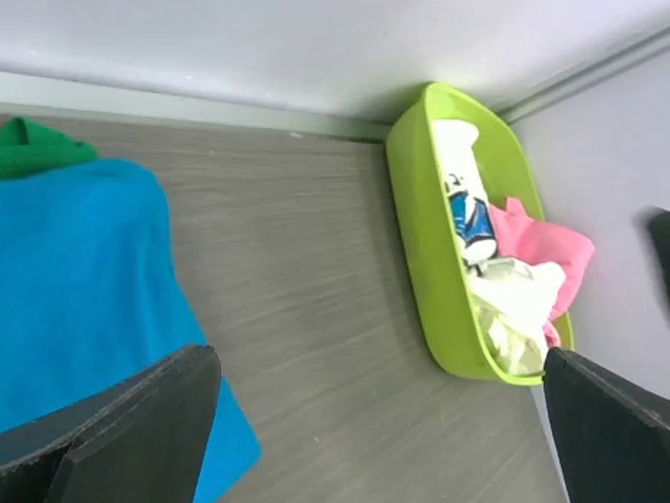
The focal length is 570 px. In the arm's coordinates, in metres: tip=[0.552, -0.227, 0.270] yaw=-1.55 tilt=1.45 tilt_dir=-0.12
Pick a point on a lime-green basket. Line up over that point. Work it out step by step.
Lime-green basket: at (456, 344)
Going straight down, the gripper lands at: (13, 474)
Error right in the picture ≈ 0.351 m
Error up in the picture ≈ 0.175 m
Picture right, in the arm's axes = (cos(yaw), sin(yaw)) = (cos(-1.55), sin(-1.55)) = (0.021, -1.000)
Picture up, in the arm's axes = (-sin(yaw), cos(yaw)) = (1.000, 0.021)
Move = error right × picture right + error up × picture up = 0.351 × (0.021, -1.000) + 0.175 × (1.000, 0.021) = (0.182, -0.347) m
Target = tip + move = (0.552, -0.227) + (0.182, -0.347) = (0.734, -0.574) m
Length of the move = √(0.182² + (-0.347)²) = 0.392 m
Lined up to begin with (within 0.02 m)? 0.392 ≥ 0.02, so no
